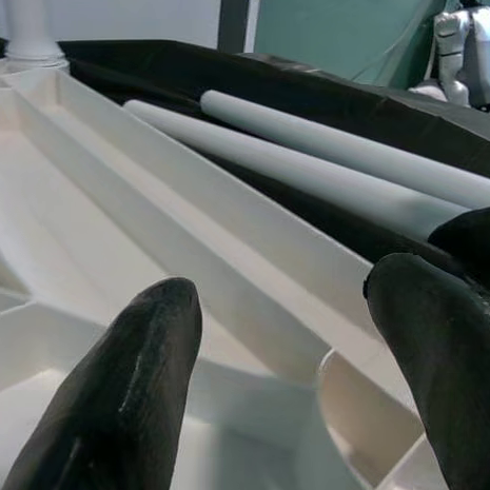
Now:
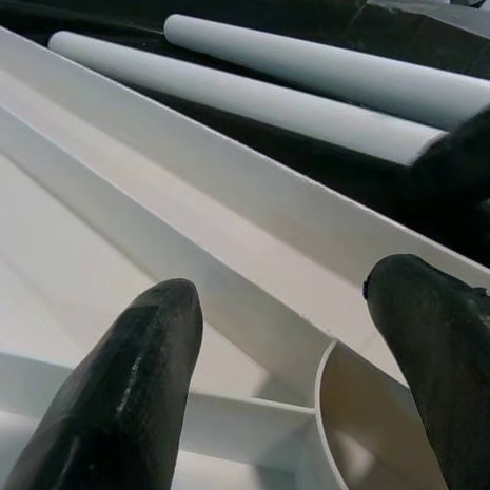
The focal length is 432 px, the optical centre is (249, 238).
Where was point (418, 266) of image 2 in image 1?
on the gripper
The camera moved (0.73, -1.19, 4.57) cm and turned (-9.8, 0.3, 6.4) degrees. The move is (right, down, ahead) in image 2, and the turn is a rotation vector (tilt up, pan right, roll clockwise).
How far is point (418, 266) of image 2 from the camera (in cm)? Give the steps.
Match in image 1: it moves with the camera, so can't triangulate
Depth ≈ 9.2 cm
